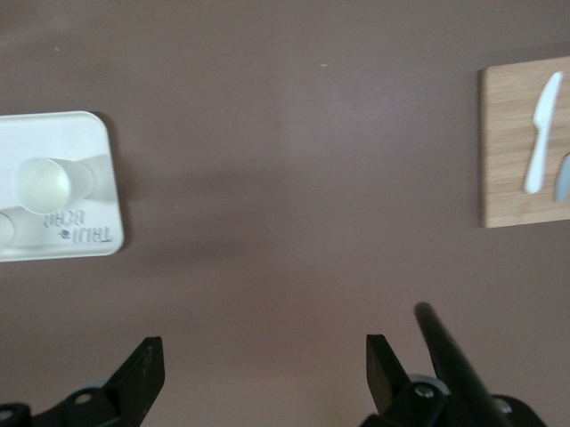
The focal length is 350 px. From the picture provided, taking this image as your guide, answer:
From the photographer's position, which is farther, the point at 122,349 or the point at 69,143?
the point at 122,349

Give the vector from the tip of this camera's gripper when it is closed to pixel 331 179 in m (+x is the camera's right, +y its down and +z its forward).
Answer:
(0.079, -0.115, 0.366)

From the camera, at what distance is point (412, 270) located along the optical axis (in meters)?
0.560

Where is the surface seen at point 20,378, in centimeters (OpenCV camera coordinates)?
(-46.4, 28.6, 59.6)

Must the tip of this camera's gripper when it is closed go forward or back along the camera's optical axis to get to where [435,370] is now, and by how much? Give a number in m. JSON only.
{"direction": "back", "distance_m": 0.022}

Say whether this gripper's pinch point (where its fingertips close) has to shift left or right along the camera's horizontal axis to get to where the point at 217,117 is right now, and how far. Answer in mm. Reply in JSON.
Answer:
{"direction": "left", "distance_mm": 92}

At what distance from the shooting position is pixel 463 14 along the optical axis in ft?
1.588

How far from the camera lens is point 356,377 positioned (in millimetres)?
598

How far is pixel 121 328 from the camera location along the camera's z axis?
0.578 m

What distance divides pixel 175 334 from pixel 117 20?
49.3 cm

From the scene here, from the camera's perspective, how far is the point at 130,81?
500 millimetres

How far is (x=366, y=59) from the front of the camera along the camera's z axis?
49.6 cm

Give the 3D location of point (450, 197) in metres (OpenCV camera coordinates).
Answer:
(0.255, -0.028, 0.536)

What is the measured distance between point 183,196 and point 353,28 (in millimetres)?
351

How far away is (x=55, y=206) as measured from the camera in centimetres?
46.7

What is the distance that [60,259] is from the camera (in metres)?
0.554

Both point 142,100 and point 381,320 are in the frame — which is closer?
point 142,100

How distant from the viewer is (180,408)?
0.609 meters

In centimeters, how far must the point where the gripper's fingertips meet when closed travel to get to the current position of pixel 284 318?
42.6

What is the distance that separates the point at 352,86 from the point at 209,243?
323 mm

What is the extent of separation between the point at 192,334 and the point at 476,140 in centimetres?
55.2

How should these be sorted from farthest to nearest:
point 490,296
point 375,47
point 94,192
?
point 490,296 → point 94,192 → point 375,47

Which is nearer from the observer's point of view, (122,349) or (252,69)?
(252,69)

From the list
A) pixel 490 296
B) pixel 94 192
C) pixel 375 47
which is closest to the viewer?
pixel 375 47

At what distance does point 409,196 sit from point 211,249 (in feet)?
1.058

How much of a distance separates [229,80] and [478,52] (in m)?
0.364

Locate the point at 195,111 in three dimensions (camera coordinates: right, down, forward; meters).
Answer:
(-0.136, -0.153, 0.509)
